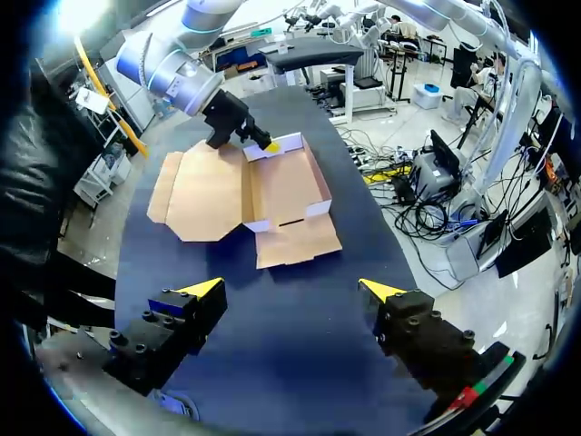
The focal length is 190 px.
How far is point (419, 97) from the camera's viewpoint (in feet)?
5.48

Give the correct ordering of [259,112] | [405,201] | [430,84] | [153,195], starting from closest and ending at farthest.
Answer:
1. [153,195]
2. [259,112]
3. [405,201]
4. [430,84]

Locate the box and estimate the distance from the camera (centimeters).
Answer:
(283,182), 39.3 centimeters

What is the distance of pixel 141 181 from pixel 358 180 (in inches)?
27.27

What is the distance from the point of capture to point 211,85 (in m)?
0.26

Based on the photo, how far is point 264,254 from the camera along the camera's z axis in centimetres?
31.8

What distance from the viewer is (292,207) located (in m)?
0.36

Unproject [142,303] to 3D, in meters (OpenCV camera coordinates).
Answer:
(-0.342, 0.206, 0.300)

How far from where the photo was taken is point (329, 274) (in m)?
0.29

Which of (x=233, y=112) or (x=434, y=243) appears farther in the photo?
(x=434, y=243)

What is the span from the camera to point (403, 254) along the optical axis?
279 millimetres

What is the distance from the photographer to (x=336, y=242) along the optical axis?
305mm

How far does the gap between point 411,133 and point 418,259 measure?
1.32 m

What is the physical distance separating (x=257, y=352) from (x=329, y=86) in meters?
2.29

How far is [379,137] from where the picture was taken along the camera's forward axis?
1526 mm

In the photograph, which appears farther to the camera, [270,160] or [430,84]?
[430,84]

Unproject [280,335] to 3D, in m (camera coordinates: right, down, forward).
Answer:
(-0.017, 0.186, 0.249)

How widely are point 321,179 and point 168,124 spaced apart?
3.50m
